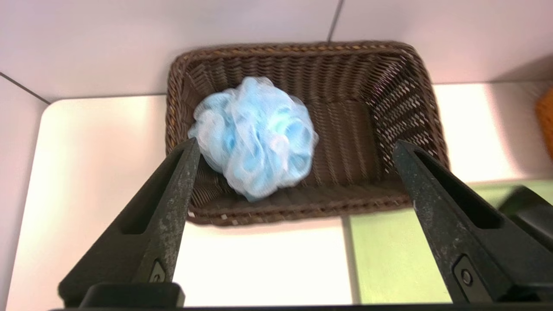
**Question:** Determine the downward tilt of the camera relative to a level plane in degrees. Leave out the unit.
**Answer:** 72

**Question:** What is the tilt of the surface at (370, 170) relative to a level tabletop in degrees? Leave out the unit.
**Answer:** 6

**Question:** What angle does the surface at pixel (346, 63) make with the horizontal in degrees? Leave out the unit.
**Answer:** 87

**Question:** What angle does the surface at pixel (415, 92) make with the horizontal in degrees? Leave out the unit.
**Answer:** 78

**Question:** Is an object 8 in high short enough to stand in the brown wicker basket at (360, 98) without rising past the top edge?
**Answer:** No

